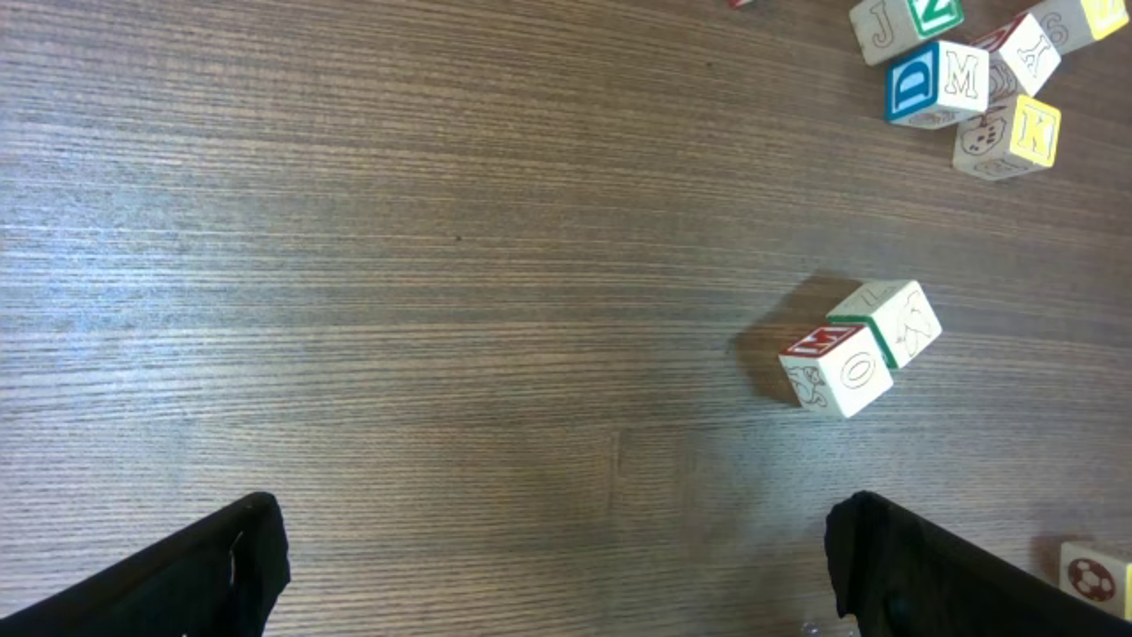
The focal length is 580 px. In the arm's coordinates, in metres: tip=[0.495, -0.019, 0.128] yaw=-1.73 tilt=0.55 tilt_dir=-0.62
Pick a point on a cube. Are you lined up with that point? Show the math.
Cube: at (835, 368)
Where the gripper would land: (471, 414)
Error right in the picture ≈ 0.149 m
Error up in the picture ≈ 0.020 m
Picture right, in the arm's axes = (cos(yaw), sin(yaw)) = (cos(-1.73), sin(-1.73)) = (-0.159, -0.987)
Picture up, in the arm's axes = (-sin(yaw), cos(yaw)) = (0.987, -0.159)
Move = error right × picture right + error up × picture up = 0.149 × (-0.159, -0.987) + 0.020 × (0.987, -0.159) = (-0.004, -0.150) m
Target = tip + move = (0.495, -0.019) + (-0.004, -0.150) = (0.491, -0.169) m
Distance to move = √((-0.004)² + (-0.150)²) = 0.150 m
Lined up (within 0.02 m)? 0.150 ≥ 0.02, so no
